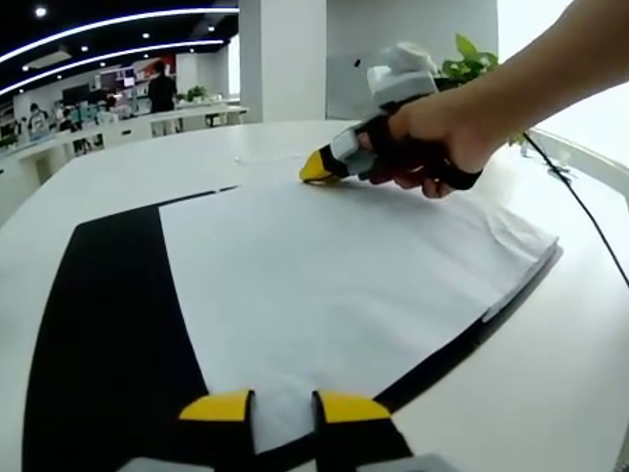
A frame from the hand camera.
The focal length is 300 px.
Could you estimate how far the point at x=481, y=45 is from the camera?
[A] 1.124 m
[B] 0.678 m
[C] 3.093 m
[D] 1.864 m
Answer: D
Depth estimate for the point at x=116, y=405, please.
[A] 0.174 m
[B] 0.055 m
[C] 0.097 m
Answer: C
What's the camera depth reading for the point at x=137, y=423?
[A] 0.191 m
[B] 0.045 m
[C] 0.092 m
Answer: C
Need depth of the point at x=226, y=21 from the camera.
[A] 7.899 m
[B] 4.963 m
Answer: B
